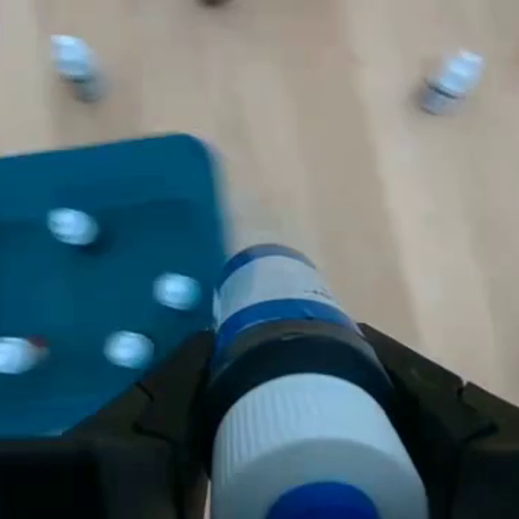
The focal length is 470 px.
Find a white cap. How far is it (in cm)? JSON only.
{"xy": [72, 228], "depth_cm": 23.7}
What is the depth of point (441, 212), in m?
0.290
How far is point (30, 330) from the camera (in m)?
0.262
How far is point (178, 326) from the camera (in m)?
0.265
